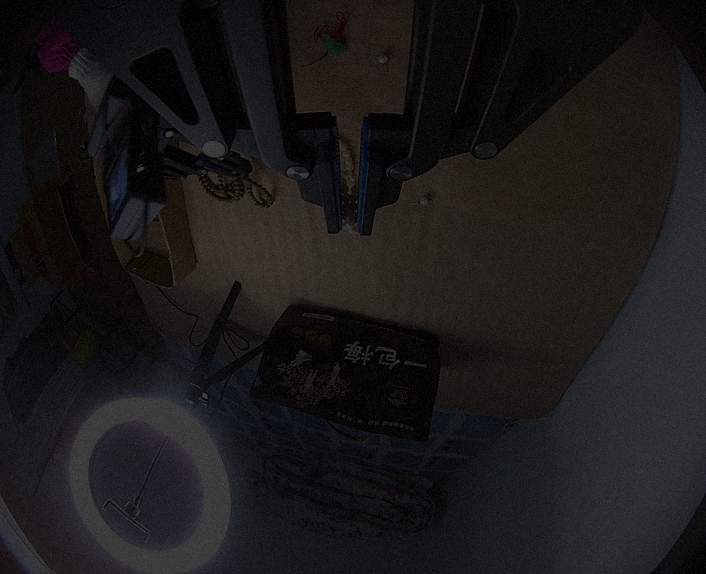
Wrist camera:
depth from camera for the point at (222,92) Around 5.1 centimetres.
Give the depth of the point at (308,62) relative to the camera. Somewhere near 19.3 centimetres.
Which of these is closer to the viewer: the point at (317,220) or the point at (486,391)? The point at (317,220) is in front.
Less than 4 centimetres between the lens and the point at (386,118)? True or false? false
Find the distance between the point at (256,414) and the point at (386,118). About 94.7 centimetres.
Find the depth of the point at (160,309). It's roughly 55.3 centimetres from the lens.
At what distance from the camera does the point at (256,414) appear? 82.5 centimetres or so.
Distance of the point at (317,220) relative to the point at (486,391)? roughly 39.4 centimetres
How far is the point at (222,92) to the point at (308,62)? Roughly 22.5 centimetres.
